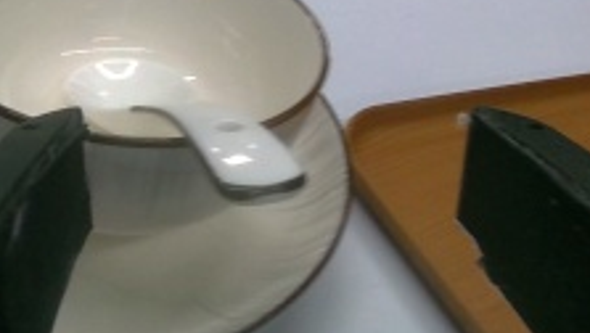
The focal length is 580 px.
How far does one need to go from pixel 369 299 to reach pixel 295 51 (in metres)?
0.09

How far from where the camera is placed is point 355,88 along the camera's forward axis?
29.3 cm

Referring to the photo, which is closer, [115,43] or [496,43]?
[115,43]

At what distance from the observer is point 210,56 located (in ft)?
0.68

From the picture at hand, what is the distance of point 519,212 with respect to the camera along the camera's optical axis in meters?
0.09

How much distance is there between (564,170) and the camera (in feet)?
0.27

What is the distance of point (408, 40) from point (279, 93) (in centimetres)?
18.3

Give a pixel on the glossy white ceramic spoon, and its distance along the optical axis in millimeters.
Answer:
[189, 120], 123 millimeters

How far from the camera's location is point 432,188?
24.4 cm

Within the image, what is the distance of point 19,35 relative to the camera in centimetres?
18.2

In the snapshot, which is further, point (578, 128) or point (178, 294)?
point (578, 128)

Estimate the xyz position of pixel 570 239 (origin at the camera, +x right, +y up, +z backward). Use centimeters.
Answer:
(3.5, -0.9, -8.0)

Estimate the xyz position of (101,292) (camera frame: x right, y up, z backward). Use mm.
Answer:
(-57, -37, -168)

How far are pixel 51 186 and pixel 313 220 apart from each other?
117 mm

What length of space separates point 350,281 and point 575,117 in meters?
0.18

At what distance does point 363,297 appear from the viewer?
0.652ft

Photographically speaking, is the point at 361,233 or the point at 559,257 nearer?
the point at 559,257

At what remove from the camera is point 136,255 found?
180 millimetres

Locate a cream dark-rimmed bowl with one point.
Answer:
[123, 43]
